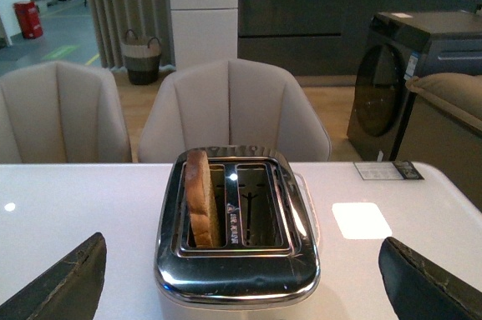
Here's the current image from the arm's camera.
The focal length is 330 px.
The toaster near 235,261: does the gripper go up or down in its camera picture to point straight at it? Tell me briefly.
Down, as the camera sees it.

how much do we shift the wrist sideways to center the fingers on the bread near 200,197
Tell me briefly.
Looks like 2.2 cm to the left.

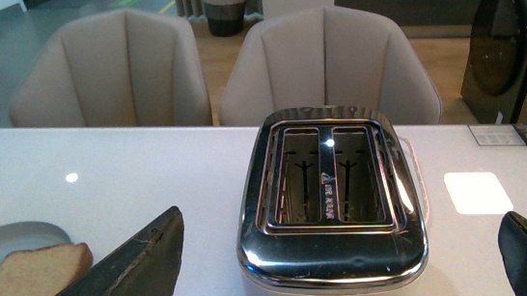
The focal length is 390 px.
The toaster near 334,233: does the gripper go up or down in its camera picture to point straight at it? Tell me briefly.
Down, as the camera sees it.

